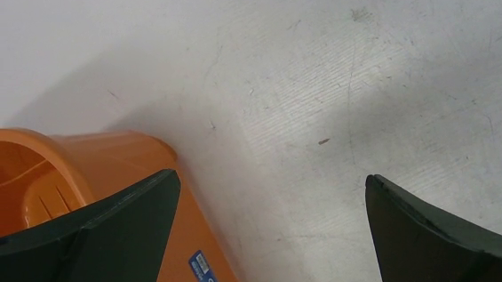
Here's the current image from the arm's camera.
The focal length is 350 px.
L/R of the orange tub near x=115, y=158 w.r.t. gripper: Left.
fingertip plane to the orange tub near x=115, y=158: 0.094 meters.
